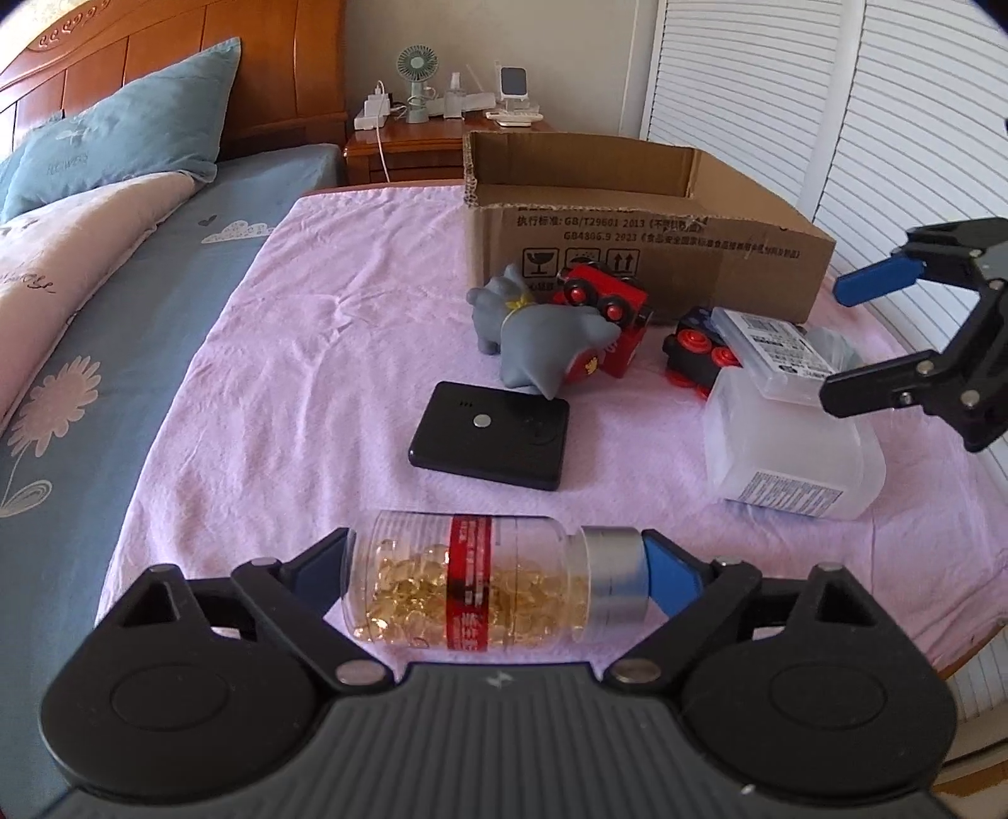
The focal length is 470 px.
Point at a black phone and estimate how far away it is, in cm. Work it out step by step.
Pixel: (502, 436)
Opposite edges: (420, 422), (564, 446)
Size in pixels = √((564 - 420)² + (446 - 422)²) = 146 px
Physical size ≈ 6.7 cm
Depth = focal length × physical size / size in pixels = 470 × 6.7 / 146 = 21.6 cm
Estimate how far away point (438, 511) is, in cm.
19.4
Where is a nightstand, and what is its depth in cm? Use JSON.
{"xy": [428, 148], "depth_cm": 84.4}
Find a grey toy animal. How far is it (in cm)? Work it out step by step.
Pixel: (547, 345)
Opposite edges: (504, 384), (549, 303)
Size in pixels = √((549 - 504)² + (384 - 303)²) = 93 px
Physical size ≈ 4.6 cm
Depth = focal length × physical size / size in pixels = 470 × 4.6 / 93 = 23.2 cm
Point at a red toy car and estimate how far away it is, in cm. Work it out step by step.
Pixel: (586, 285)
Opposite edges: (577, 265), (636, 348)
Size in pixels = √((636 - 577)² + (348 - 265)²) = 102 px
Physical size ≈ 5.5 cm
Depth = focal length × physical size / size in pixels = 470 × 5.5 / 102 = 25.3 cm
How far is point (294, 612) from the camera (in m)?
0.074
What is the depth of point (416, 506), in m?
0.195
